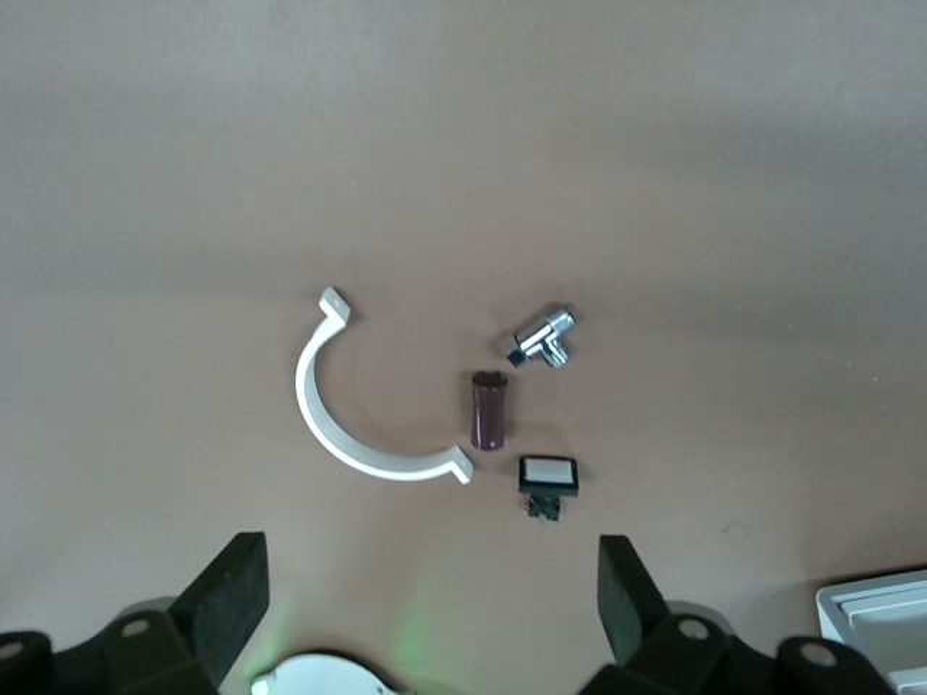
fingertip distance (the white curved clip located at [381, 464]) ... 34.0 cm
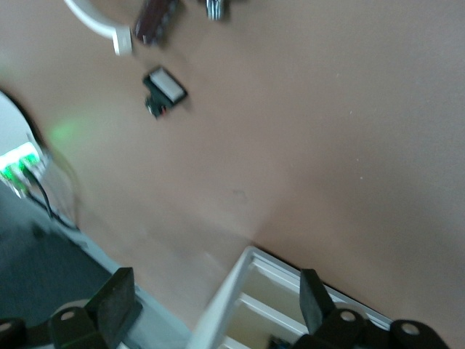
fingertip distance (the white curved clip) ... 31.9 cm
